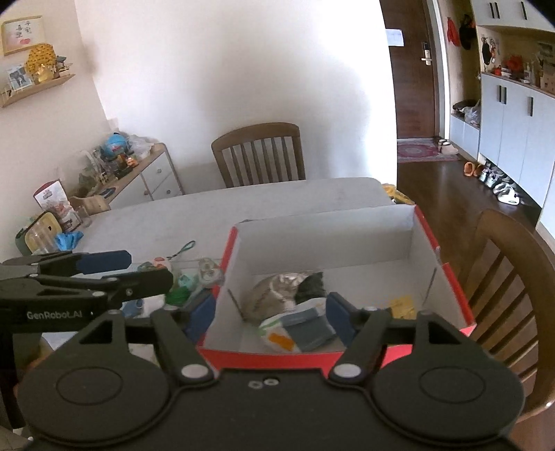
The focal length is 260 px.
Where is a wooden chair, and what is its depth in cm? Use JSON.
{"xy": [260, 156], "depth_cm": 131.7}
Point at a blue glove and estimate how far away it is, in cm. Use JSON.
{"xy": [68, 239], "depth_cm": 71.6}
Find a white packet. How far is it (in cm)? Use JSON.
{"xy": [295, 329], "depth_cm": 29.4}
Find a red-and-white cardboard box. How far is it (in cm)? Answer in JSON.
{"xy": [326, 222], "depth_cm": 37.6}
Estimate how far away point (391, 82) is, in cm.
102.3
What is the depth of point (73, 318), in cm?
9.8
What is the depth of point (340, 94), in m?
1.113
